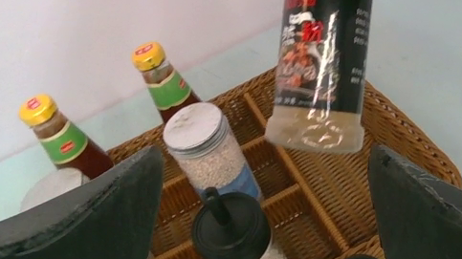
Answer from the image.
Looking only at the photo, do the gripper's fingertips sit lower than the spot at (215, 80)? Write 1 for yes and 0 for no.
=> 1.
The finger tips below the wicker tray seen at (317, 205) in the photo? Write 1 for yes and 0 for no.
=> 0.
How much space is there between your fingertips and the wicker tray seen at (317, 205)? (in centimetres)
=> 25.2 centimetres.
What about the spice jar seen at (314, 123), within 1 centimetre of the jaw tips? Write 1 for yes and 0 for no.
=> 0
